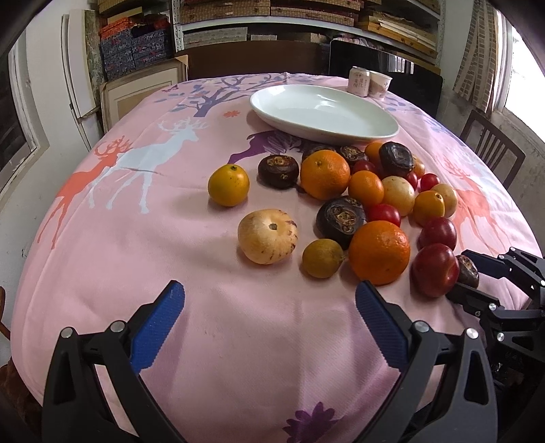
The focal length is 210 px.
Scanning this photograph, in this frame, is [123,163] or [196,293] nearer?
[196,293]

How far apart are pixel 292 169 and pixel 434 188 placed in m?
0.165

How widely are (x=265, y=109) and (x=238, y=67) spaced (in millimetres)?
1037

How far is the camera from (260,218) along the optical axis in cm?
13.9

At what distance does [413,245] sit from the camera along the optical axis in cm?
15.7

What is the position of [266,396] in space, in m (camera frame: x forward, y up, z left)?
(0.083, -0.091, 0.002)

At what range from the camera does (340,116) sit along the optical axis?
0.340 metres

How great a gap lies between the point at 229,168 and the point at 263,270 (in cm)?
8.9

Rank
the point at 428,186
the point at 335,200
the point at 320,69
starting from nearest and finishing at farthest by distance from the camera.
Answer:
the point at 335,200 < the point at 428,186 < the point at 320,69

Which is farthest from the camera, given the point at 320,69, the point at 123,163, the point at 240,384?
the point at 320,69

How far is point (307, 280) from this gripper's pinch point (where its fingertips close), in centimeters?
3.0

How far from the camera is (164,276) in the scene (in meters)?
0.137

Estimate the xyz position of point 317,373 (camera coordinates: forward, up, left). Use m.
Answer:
(0.088, -0.079, -0.025)

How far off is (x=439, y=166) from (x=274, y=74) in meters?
0.583

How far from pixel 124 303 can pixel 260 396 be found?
11.2 cm

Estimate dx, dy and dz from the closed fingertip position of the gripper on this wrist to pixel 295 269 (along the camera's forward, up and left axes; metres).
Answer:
(0.017, 0.002, -0.019)

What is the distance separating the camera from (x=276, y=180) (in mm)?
199

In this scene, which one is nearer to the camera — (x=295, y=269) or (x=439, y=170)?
(x=295, y=269)

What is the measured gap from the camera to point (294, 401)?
0.258 feet

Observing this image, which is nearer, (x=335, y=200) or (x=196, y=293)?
(x=196, y=293)

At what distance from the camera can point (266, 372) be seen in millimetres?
93

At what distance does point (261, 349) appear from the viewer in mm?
104

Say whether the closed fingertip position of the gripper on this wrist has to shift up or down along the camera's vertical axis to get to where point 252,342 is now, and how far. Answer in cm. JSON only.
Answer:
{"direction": "down", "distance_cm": 3.3}

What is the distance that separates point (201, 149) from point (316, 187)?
168mm

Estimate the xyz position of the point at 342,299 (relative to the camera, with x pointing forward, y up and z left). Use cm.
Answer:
(12.9, -5.0, -4.9)

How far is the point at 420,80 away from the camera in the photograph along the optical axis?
0.933m

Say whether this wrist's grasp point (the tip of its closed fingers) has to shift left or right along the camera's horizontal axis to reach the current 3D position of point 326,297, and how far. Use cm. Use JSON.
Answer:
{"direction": "right", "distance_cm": 3.9}
